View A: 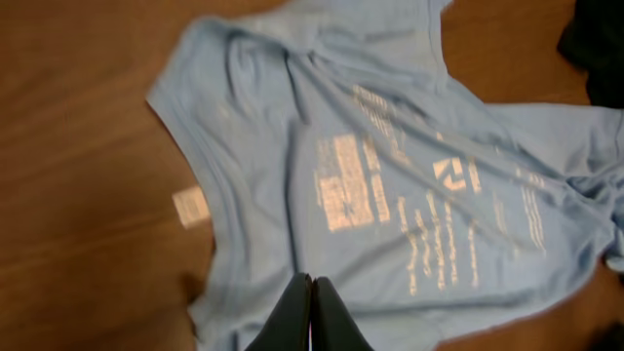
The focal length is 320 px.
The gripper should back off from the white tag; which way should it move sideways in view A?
right

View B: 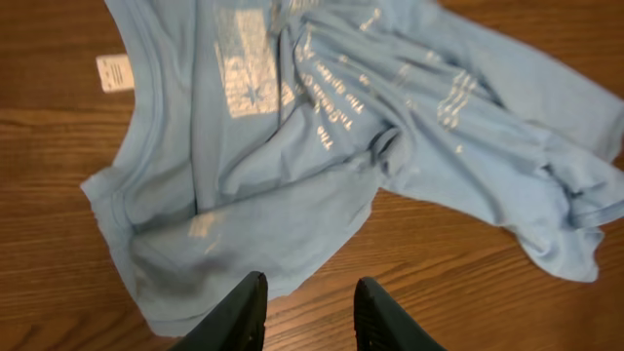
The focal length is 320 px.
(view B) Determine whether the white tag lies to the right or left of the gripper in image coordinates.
left

